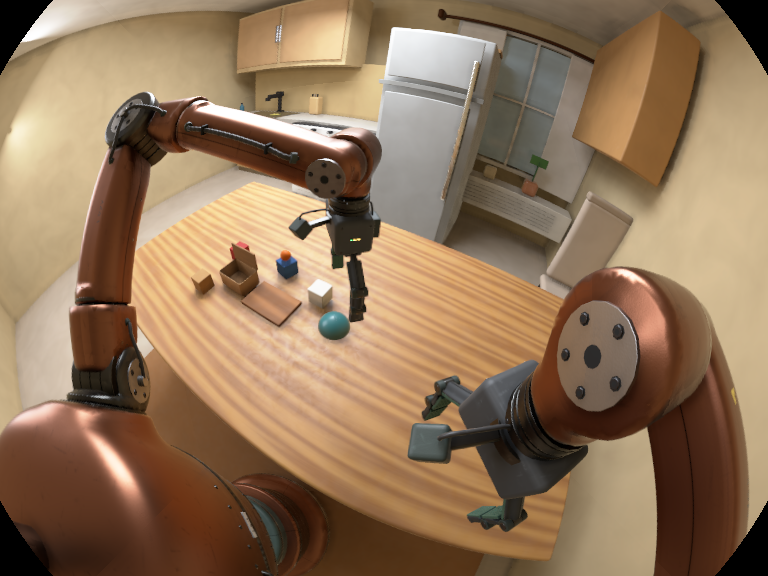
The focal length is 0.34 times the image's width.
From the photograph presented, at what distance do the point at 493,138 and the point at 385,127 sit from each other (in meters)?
1.347

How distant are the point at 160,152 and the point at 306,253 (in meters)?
0.775

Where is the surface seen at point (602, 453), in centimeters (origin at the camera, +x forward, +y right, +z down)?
(72.7, 97.8, 74.1)

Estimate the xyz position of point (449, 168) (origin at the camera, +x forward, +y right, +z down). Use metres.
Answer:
(1.917, 0.521, -0.951)

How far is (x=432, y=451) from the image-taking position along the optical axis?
0.131 meters

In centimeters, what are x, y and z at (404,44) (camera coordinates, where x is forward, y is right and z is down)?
(141.5, 15.7, -186.6)

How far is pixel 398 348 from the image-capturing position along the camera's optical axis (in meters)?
0.780

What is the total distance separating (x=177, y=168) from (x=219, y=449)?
369.6 centimetres

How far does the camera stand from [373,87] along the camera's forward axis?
2.447 m

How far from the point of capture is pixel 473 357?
787mm

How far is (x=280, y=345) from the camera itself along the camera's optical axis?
2.379 feet

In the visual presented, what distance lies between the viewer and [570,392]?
91 mm

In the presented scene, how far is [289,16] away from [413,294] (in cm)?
349.9

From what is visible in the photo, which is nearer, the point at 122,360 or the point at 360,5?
the point at 122,360

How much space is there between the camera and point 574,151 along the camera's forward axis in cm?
203.2

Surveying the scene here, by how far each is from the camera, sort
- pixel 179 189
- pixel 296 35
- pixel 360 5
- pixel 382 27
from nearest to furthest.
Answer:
pixel 360 5, pixel 296 35, pixel 382 27, pixel 179 189

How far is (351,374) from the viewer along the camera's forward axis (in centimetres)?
69.7

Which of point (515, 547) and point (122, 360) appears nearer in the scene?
point (122, 360)

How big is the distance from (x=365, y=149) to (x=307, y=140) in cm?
7.5

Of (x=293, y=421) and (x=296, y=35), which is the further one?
(x=296, y=35)

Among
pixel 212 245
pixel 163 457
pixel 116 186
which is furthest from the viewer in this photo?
pixel 212 245

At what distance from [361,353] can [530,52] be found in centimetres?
316.4

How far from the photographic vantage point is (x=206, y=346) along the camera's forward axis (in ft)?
2.194
